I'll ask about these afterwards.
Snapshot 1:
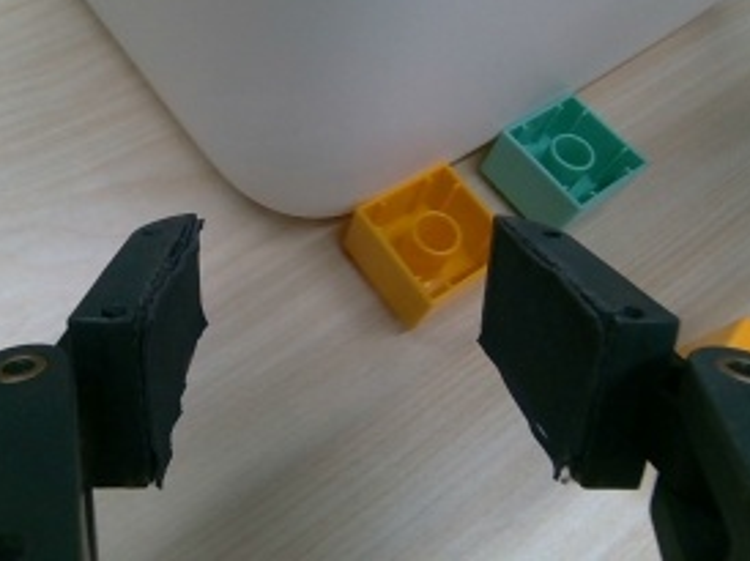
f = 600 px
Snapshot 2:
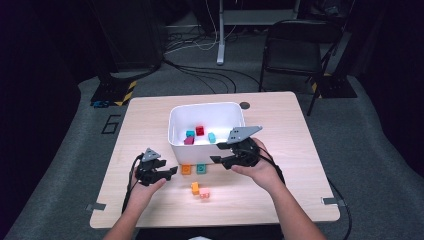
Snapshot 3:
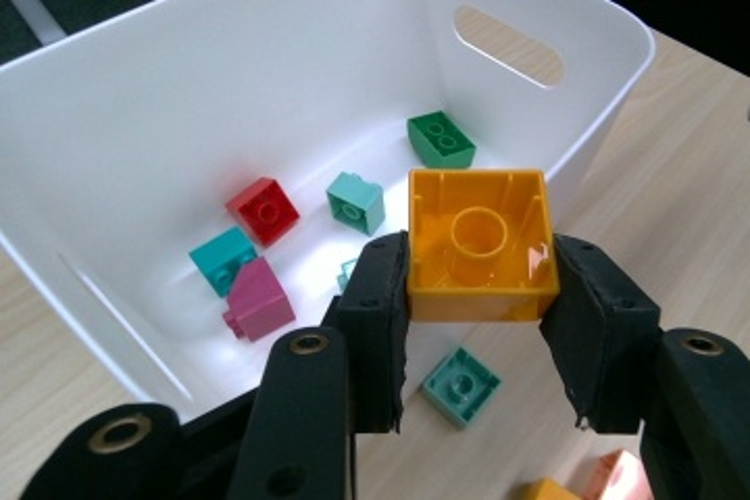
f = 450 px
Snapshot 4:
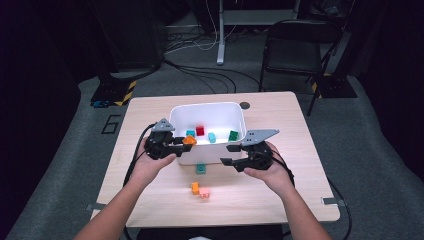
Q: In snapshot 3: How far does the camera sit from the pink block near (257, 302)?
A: 24.2 centimetres
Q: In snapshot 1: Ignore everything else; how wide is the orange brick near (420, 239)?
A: 3.7 centimetres
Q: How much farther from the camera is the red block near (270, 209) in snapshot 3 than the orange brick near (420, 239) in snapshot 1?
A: 13.1 centimetres
